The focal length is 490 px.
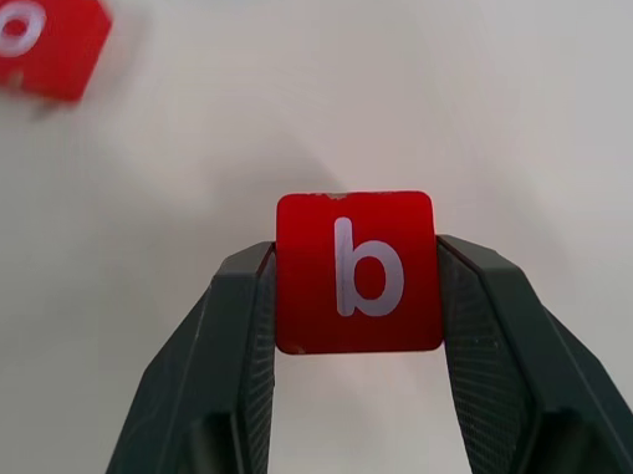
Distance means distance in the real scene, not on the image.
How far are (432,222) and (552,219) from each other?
0.169 feet

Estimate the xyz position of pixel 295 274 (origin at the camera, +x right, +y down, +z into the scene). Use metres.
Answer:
(-0.004, 0.007, 0.095)

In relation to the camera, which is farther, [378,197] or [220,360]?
[378,197]

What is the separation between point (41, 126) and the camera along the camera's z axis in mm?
127

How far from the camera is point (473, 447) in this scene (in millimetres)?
78

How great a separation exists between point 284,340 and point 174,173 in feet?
0.188

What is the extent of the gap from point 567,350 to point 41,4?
0.456 ft

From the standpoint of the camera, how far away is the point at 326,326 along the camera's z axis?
94 mm

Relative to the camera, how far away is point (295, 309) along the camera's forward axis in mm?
95

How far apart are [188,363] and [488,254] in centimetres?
5.4

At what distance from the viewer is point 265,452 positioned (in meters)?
0.076

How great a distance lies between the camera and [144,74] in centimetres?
13.2

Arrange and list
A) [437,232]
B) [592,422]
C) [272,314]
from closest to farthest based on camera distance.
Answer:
[592,422] → [272,314] → [437,232]

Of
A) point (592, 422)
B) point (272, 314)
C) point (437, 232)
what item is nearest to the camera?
point (592, 422)

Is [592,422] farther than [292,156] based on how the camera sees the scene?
No

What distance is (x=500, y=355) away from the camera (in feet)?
0.215

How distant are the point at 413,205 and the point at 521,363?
0.136 ft

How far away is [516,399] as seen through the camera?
2.44 inches

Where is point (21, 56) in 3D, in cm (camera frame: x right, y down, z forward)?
(-7.2, -4.4, 12.0)

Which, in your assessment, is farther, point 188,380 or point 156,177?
point 156,177

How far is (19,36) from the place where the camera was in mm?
120

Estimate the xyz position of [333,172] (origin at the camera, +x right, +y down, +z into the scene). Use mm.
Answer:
(5, -17, 129)

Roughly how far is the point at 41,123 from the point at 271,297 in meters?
0.084
